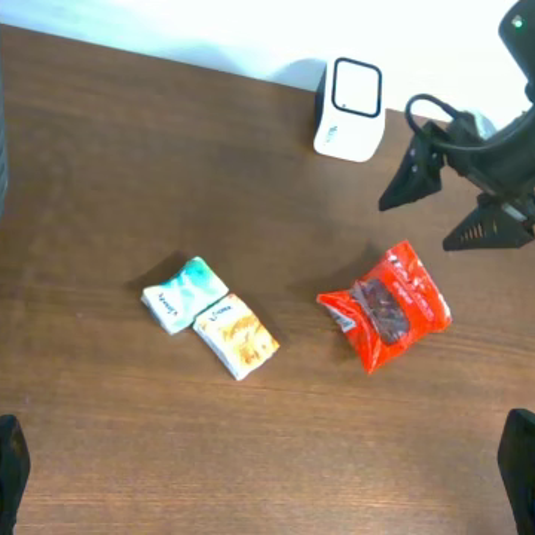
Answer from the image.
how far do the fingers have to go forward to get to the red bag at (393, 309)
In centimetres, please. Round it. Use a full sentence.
The axial distance from the jaws to the red bag at (393, 309) is 38 centimeters.
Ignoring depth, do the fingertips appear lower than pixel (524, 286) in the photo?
Yes.
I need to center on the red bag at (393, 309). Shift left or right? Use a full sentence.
To grasp the red bag at (393, 309), the jaws have to slide right.
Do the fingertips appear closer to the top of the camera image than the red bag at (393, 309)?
No.
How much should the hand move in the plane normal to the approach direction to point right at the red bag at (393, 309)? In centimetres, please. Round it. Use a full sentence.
It's 14 centimeters right and 20 centimeters down in the gripper's frame.
